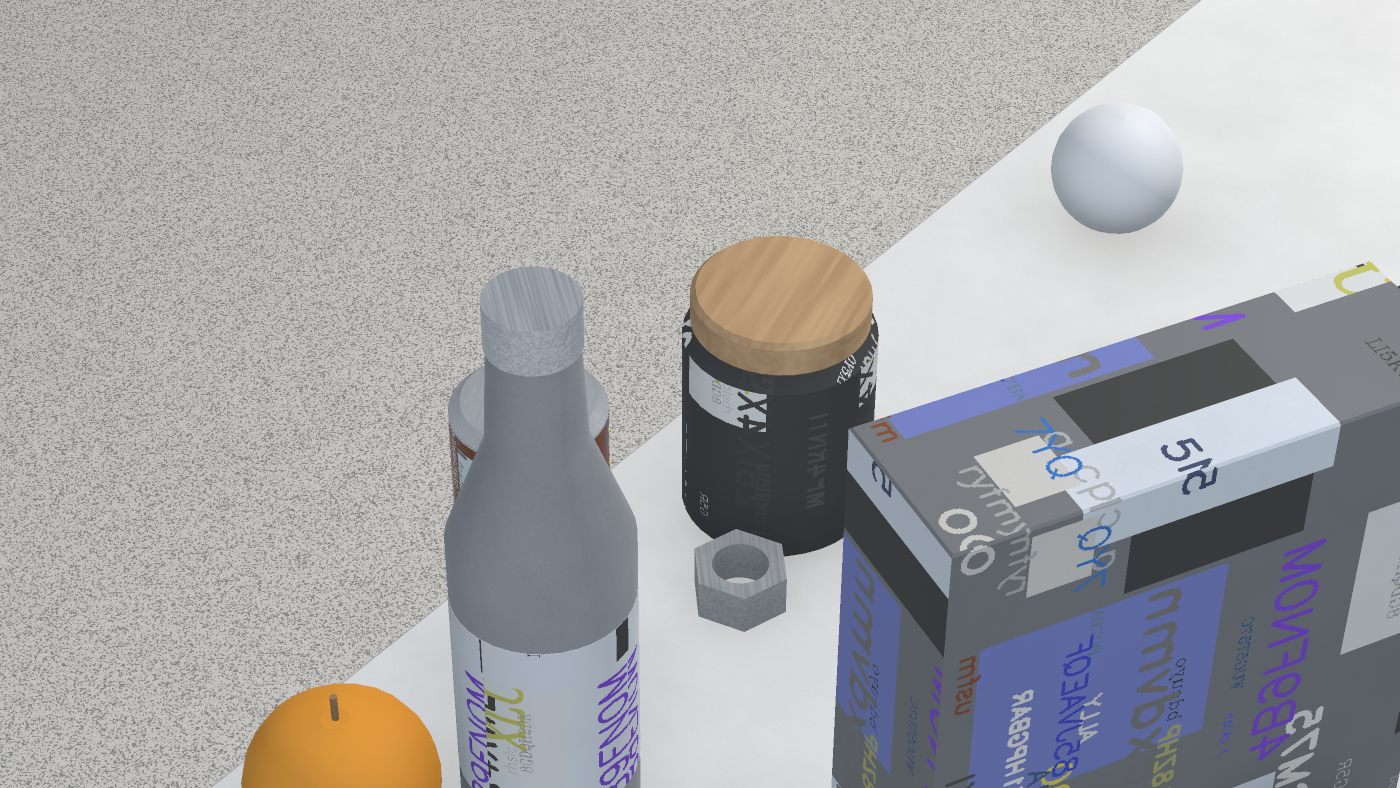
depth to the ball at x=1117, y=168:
1.247 m
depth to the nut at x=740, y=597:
1.092 m
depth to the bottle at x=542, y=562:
0.914 m
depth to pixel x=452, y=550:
0.930 m
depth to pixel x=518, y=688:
0.944 m
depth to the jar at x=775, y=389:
1.074 m
